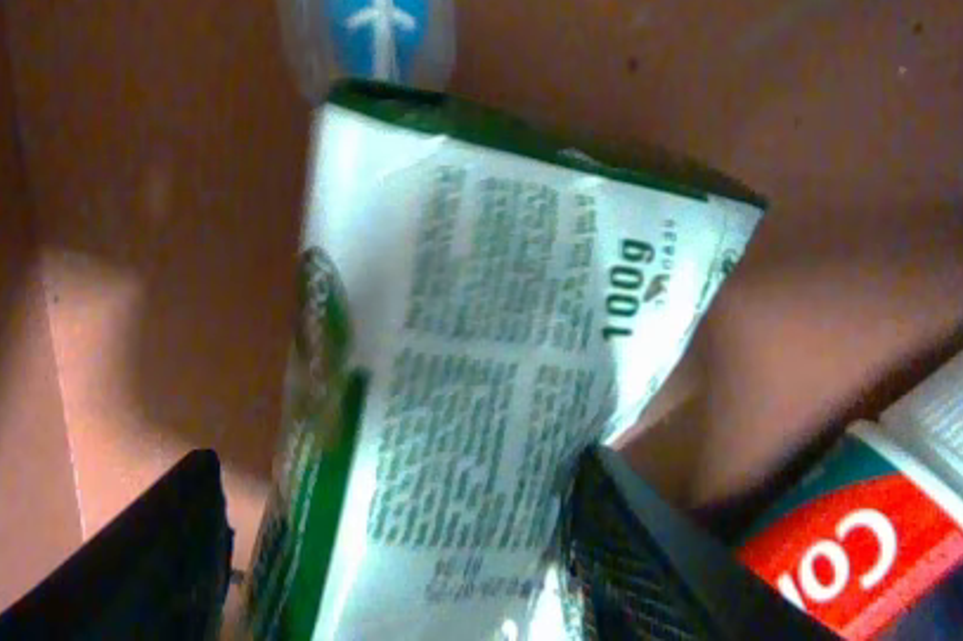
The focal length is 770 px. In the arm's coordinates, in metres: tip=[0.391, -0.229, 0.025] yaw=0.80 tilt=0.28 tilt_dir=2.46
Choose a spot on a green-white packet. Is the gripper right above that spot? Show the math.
Green-white packet: at (490, 353)
Going straight down, the gripper lands at: (399, 488)
Error right in the image ≈ 0.010 m
Error up in the image ≈ 0.022 m
Image right, in the arm's axes = (cos(yaw), sin(yaw)) = (cos(0.80), sin(0.80)) = (0.697, 0.717)
Image up, in the arm's axes = (-sin(yaw), cos(yaw)) = (-0.717, 0.697)
Move = error right · image right + error up · image up = 0.010 · (0.697, 0.717) + 0.022 · (-0.717, 0.697) = (-0.009, 0.023) m
Goal = tip + move = (0.391, -0.229) + (-0.009, 0.023) = (0.382, -0.206) m
Distance to move = √((-0.009)² + 0.023²) = 0.025 m
Lined up (within 0.02 m)? 0.025 ≥ 0.02, so no
